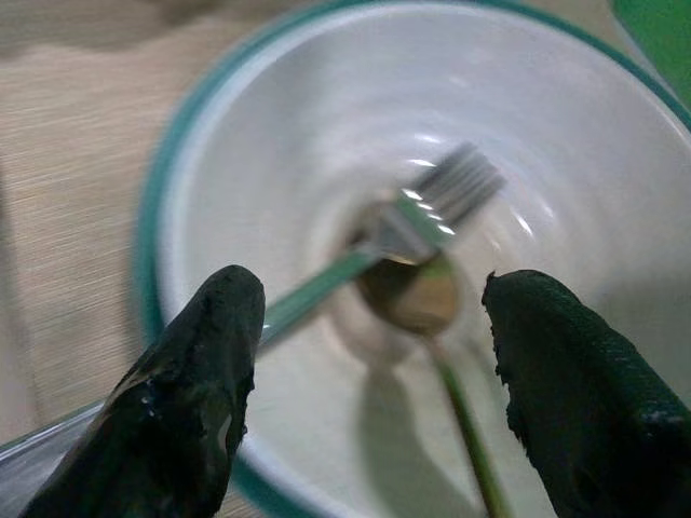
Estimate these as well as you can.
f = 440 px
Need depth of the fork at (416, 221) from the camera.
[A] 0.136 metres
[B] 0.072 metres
[A]
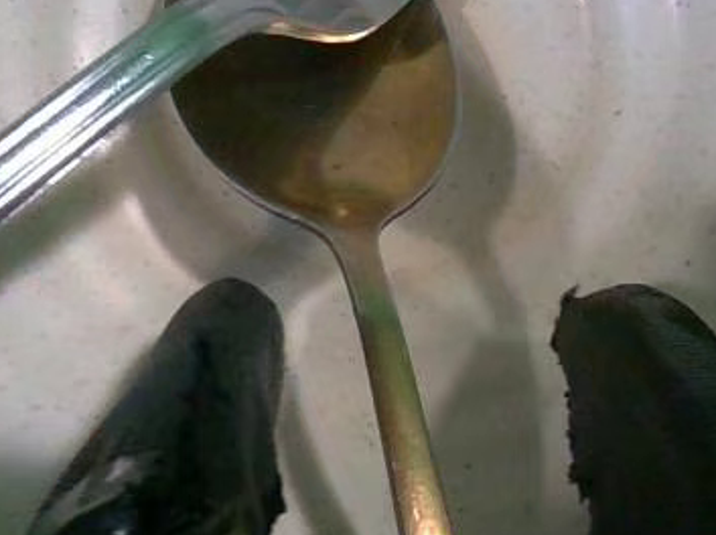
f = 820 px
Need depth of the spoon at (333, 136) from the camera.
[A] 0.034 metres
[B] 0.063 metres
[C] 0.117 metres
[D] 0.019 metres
[C]
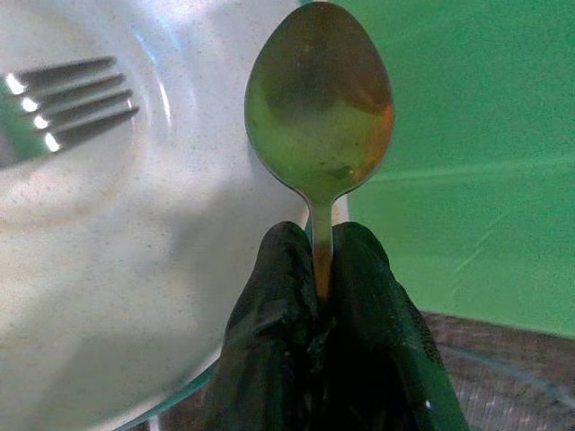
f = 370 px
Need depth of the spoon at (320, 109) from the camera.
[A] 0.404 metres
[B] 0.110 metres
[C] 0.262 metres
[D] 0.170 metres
[B]
